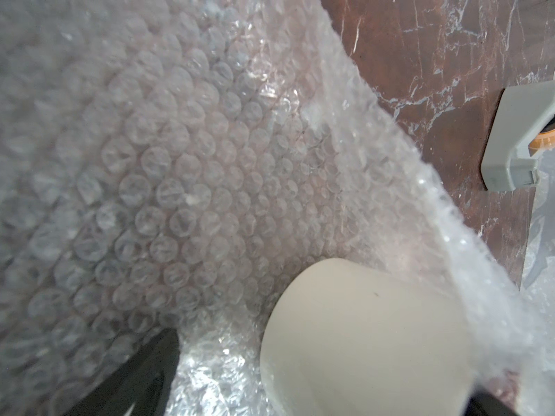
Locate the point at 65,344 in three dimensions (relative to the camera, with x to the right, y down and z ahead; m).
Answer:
(-0.070, 0.042, 0.080)

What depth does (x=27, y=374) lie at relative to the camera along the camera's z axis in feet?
0.250

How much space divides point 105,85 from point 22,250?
53mm

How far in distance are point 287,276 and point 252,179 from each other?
53mm

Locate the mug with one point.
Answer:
[364, 342]

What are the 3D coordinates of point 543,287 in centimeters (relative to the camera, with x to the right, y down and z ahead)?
(56.0, 15.6, 46.6)

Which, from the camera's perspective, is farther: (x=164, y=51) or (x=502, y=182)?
(x=502, y=182)

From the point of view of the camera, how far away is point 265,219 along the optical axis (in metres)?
0.115

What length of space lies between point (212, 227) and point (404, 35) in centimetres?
17.9

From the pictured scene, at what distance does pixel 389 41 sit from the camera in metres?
0.151

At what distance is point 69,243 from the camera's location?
0.256 feet

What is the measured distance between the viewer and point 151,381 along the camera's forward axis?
0.261ft

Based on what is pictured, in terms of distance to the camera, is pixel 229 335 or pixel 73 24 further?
pixel 229 335

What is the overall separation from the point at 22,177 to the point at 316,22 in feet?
0.438

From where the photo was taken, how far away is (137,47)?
0.081 meters

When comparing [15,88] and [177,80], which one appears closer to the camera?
[15,88]

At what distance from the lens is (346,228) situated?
14.8 centimetres

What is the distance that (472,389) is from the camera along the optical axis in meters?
0.060
